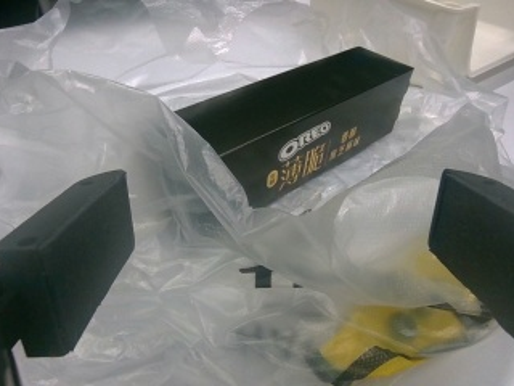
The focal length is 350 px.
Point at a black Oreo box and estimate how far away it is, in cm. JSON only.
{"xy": [302, 124], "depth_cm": 18.7}
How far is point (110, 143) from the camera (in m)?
0.131
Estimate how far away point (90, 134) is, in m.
0.128
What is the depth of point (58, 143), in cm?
13.0
